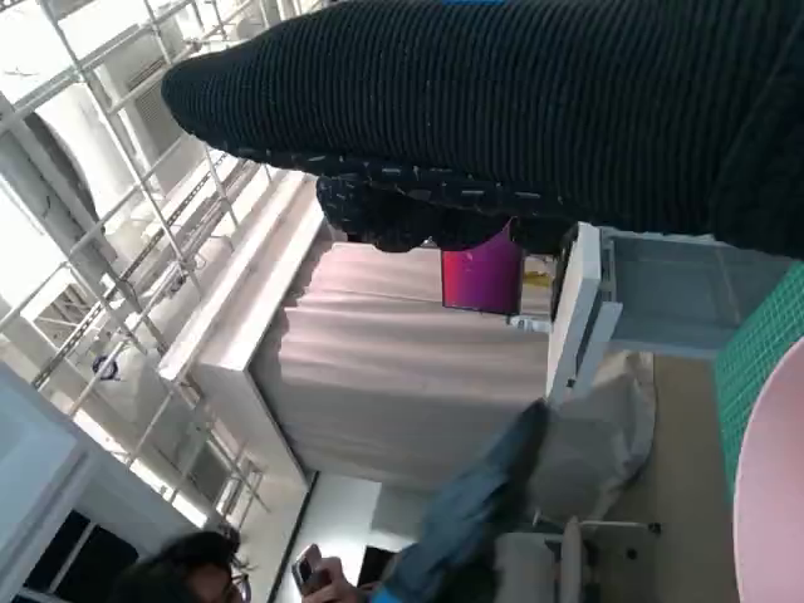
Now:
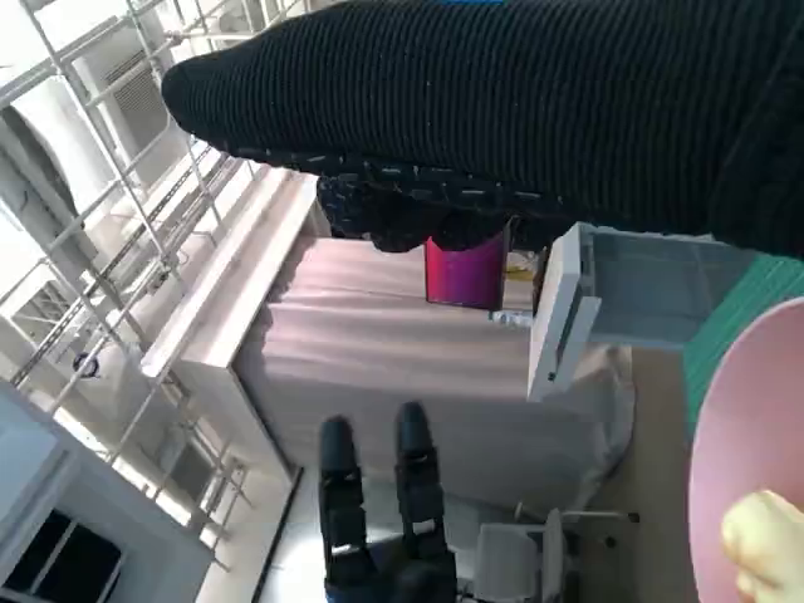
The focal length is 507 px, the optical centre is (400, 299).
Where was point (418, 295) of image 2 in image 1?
[435, 300]
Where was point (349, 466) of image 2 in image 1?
moved
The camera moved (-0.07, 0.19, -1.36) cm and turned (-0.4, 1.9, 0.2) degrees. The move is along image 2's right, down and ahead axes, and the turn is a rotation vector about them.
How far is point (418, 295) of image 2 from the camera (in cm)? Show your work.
Match in image 1: (435, 300)
Lens distortion: small
Without the rotation = (435, 300) rotated by (0.4, -1.9, -0.2) degrees = (418, 296)
Disparity in y = 296 - 295 = 1 px, too small to triangulate
Depth ≈ 216.7 cm
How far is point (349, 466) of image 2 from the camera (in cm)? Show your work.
Match in image 1: it moved, so can't triangulate
Depth ≈ 30.6 cm
